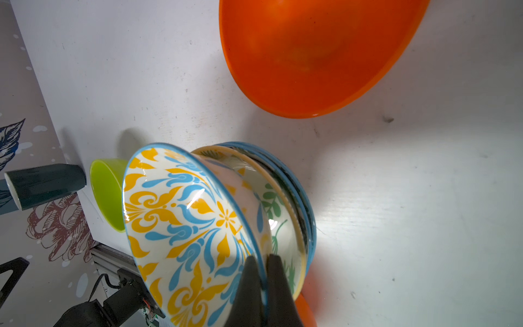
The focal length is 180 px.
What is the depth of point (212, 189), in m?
0.146
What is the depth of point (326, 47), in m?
0.136
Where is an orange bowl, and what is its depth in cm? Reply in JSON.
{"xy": [309, 52], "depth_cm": 14.1}
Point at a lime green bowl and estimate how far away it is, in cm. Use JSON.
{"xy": [104, 188], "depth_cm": 30.7}
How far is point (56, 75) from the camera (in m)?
0.416
